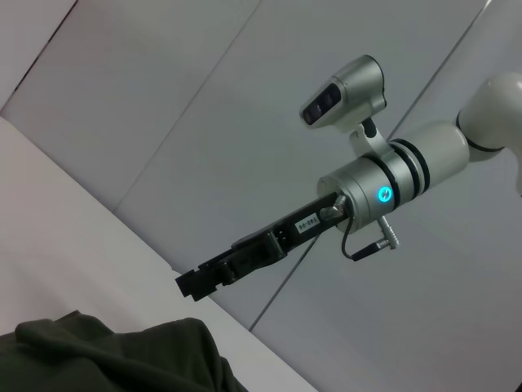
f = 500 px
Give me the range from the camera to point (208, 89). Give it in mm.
I'd estimate 1002 millimetres.
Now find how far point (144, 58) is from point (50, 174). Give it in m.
Roughly 0.308 metres.
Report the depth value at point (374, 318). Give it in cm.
Depth: 85.0 centimetres.
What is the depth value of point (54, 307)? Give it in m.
Somewhere near 0.519 metres.
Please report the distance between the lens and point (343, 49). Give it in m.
That's 0.932 metres.
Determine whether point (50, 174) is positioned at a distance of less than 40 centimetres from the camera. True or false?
False
